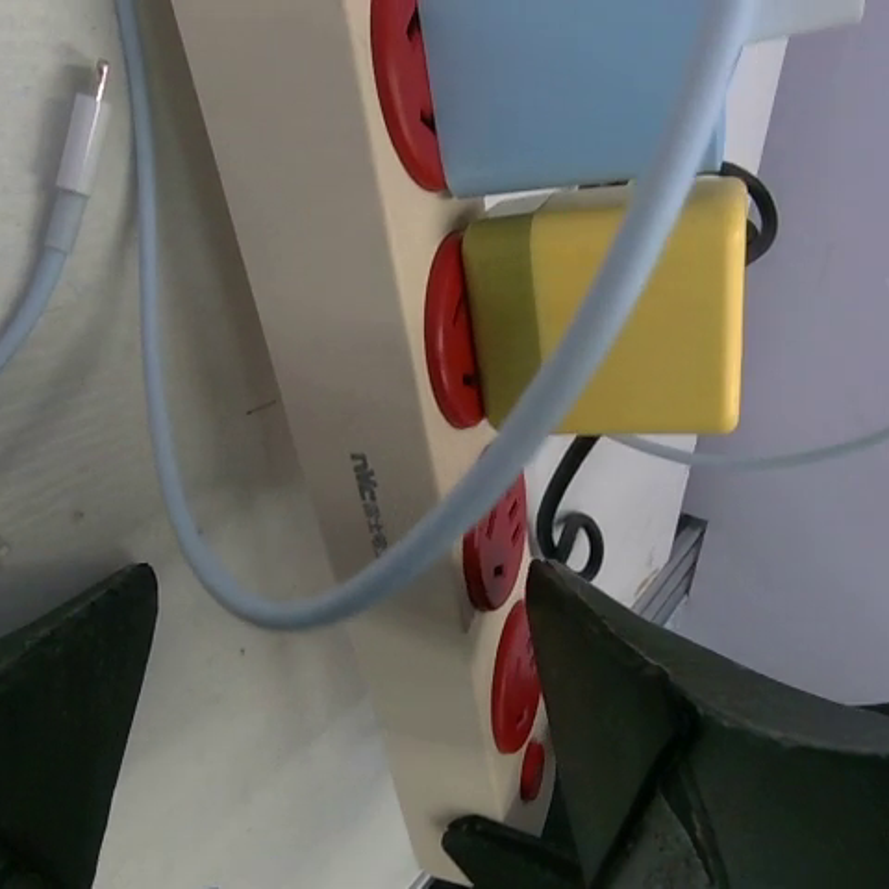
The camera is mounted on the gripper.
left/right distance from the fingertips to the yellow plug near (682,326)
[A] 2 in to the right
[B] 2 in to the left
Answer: A
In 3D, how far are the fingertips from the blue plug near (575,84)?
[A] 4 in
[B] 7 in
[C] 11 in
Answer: A
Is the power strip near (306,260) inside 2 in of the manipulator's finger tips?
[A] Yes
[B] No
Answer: B
